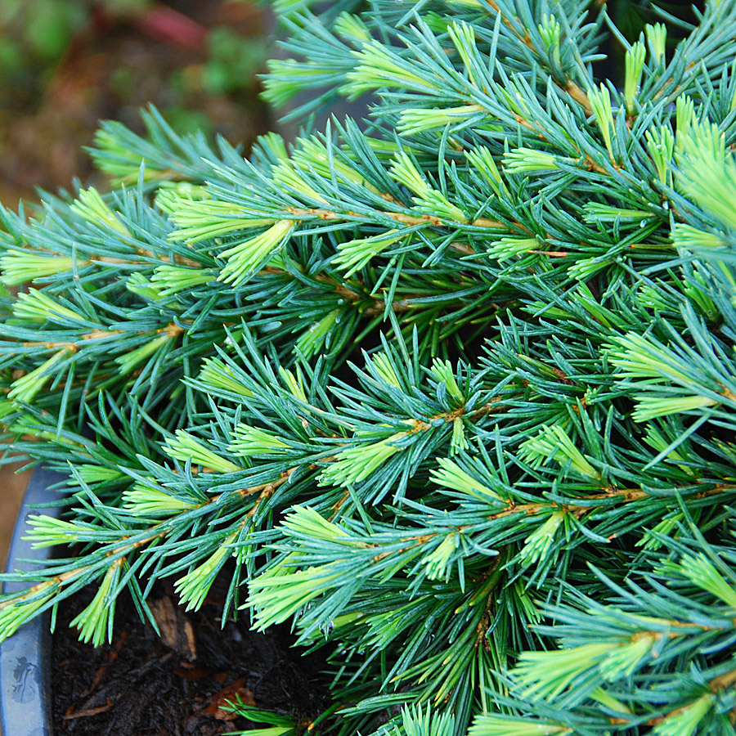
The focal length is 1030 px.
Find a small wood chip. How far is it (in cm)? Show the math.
Pixel: (174, 627)
Opposite edges: (157, 599), (194, 659)
Size in pixels = sqrt((194 - 157)^2 + (659 - 599)^2) = 70 px
Actual size: about 2.2 cm
Depth = focal length * actual size / size in pixels = 1030 * 2.2 / 70 = 32.4 cm
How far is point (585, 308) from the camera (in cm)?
26.2
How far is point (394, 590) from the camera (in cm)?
27.6
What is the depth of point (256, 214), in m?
0.267
